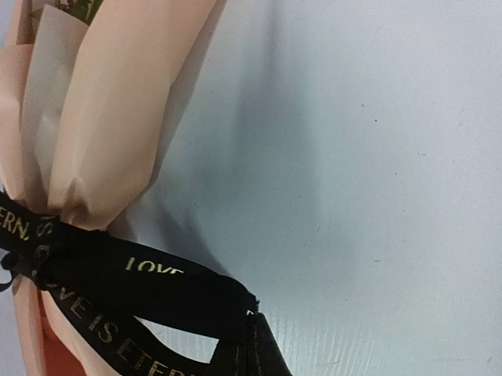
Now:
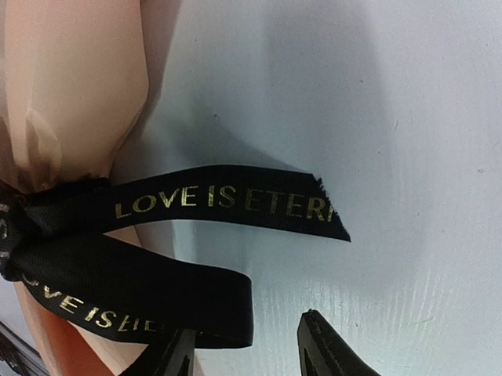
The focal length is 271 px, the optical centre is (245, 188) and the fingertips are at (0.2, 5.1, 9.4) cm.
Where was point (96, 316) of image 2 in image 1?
[99, 325]
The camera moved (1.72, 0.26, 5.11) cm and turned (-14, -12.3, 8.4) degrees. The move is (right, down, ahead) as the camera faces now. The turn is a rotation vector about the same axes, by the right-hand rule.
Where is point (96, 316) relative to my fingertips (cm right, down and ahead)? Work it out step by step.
Match in image 1: (99, 325)
Lens distortion: significant, but it mostly cancels in the depth
Corrected for the turn = (99, 325) rotated by (14, 12.3, -8.4) degrees = (189, 255)
Shift in x = 189 - 96 = 93 px
Pixels from centre = 189 - 245 = -56 px
Depth = (focal length * move right - pixels from centre * move ahead) / shift = (271 * 1.72 - (-56) * 5.11) / 93 = (466.12 - (-286.16)) / 93 = 752.28 / 93 = 8.1 cm
Right of the camera: about -5.5 cm
Down from the camera: about 4.7 cm
Offset = (right, down, depth) - fingertips = (-5.5, 4.7, 8.1) - (0.2, 5.1, 9.4) = (-5.7, -0.4, -1.3) cm
If I closed now, would that point be between the fingertips? no
